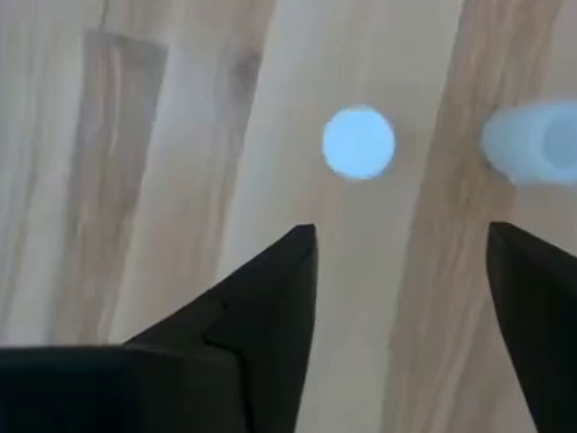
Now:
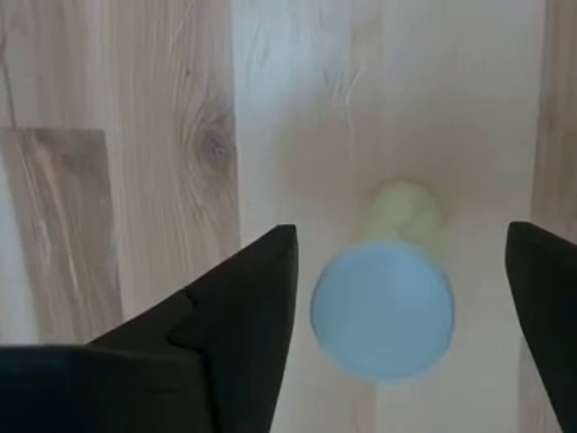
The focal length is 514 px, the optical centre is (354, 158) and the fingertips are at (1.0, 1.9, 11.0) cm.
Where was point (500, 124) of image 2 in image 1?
[421, 95]
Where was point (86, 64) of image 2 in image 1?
[169, 1]
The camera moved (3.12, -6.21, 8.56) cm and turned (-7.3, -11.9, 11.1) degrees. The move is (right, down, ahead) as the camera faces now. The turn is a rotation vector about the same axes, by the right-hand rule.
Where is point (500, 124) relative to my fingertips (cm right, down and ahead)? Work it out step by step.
Same point in image 1: (421, 95)
Lens distortion: small
With the camera's turn undone = (421, 95) rotated by (7.3, 11.9, -11.1) degrees = (516, -1)
Shift in y = -1 - 124 = -125 px
Pixels from centre = -1 - 158 = -159 px
Depth = (focal length × move down - pixels from centre × move ahead) / shift = (514 × (-6.21) - (-159) × 8.56) / (-125) = (-3191.94 - (-1361.04)) / (-125) = -1830.9 / (-125) = 14.6 cm
Right of the camera = (x - centre x) × depth / focal length = (500 - 354) × 14.6 / 514 = 4.1 cm
Down from the camera = (y - centre y) × depth / focal length = (124 - 158) × 14.6 / 514 = -1.0 cm
Offset = (right, down, depth) - fingertips = (4.1, -1.0, 14.6) - (1.0, 1.9, 11.0) = (3.1, -2.9, 3.6) cm
Between the fingers? no
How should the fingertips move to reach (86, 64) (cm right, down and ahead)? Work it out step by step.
Same point in image 1: (169, 1)
Lens distortion: small
With the camera's turn undone = (169, 1) rotated by (7.3, 11.9, -11.1) degrees = (245, -34)
Shift in x = 245 - 86 = 159 px
Pixels from centre = 245 - 354 = -109 px
Depth = (focal length × move right - pixels from centre × move ahead) / shift = (514 × 3.12 - (-109) × 8.56) / 159 = (1603.68 - (-933.04)) / 159 = 2536.72 / 159 = 16.0 cm
Right of the camera = (x - centre x) × depth / focal length = (86 - 354) × 16.0 / 514 = -8.3 cm
Down from the camera = (y - centre y) × depth / focal length = (64 - 158) × 16.0 / 514 = -2.9 cm
Offset = (right, down, depth) - fingertips = (-8.3, -2.9, 16.0) - (1.0, 1.9, 11.0) = (-9.3, -4.8, 5.0) cm
Between the fingers? no
